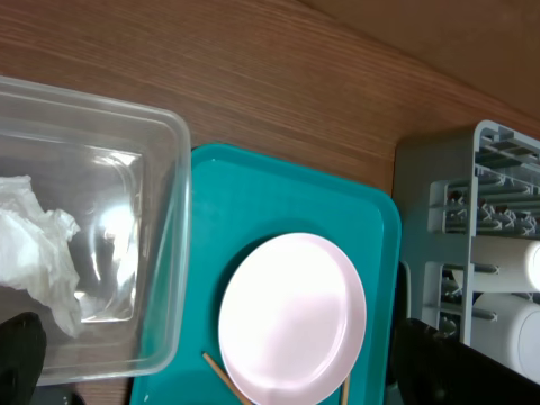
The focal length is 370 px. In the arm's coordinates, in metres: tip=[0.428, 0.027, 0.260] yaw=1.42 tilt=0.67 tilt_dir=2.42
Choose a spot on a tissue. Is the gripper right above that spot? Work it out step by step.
Tissue: at (6, 236)
Going straight down, the gripper lands at: (105, 263)
Gap right in the image: about -0.075 m
Gap up in the image: about 0.024 m
Image right, in the arm's axes = (cos(yaw), sin(yaw)) = (cos(1.42), sin(1.42)) = (0.150, 0.989)
Image up, in the arm's axes = (-sin(yaw), cos(yaw)) = (-0.989, 0.150)
Move = gap right * image right + gap up * image up = -0.075 * (0.150, 0.989) + 0.024 * (-0.989, 0.150) = (-0.035, -0.071) m
Target = tip + move = (0.428, 0.027) + (-0.035, -0.071) = (0.393, -0.044) m
Length of the move = sqrt((-0.035)^2 + (-0.071)^2) = 0.079 m
Lined up (within 0.02 m)? 0.079 >= 0.02, so no
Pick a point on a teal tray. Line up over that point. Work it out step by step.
Teal tray: at (262, 197)
Going straight down, the gripper lands at: (105, 263)
Gap right in the image: about 0.164 m
Gap up in the image: about 0.070 m
Image right, in the arm's axes = (cos(yaw), sin(yaw)) = (cos(1.42), sin(1.42)) = (0.150, 0.989)
Image up, in the arm's axes = (-sin(yaw), cos(yaw)) = (-0.989, 0.150)
Move = gap right * image right + gap up * image up = 0.164 * (0.150, 0.989) + 0.070 * (-0.989, 0.150) = (-0.045, 0.173) m
Target = tip + move = (0.428, 0.027) + (-0.045, 0.173) = (0.383, 0.200) m
Length of the move = sqrt((-0.045)^2 + 0.173^2) = 0.179 m
Already lined up (within 0.02 m)? 0.179 >= 0.02, so no
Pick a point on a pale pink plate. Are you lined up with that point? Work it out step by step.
Pale pink plate: at (293, 313)
Going straight down, the gripper lands at: (105, 263)
Gap right in the image: about 0.203 m
Gap up in the image: about -0.058 m
Image right, in the arm's axes = (cos(yaw), sin(yaw)) = (cos(1.42), sin(1.42)) = (0.150, 0.989)
Image up, in the arm's axes = (-sin(yaw), cos(yaw)) = (-0.989, 0.150)
Move = gap right * image right + gap up * image up = 0.203 * (0.150, 0.989) + (-0.058) * (-0.989, 0.150) = (0.088, 0.192) m
Target = tip + move = (0.428, 0.027) + (0.088, 0.192) = (0.516, 0.219) m
Length of the move = sqrt(0.088^2 + 0.192^2) = 0.211 m
Lined up (within 0.02 m)? 0.211 >= 0.02, so no
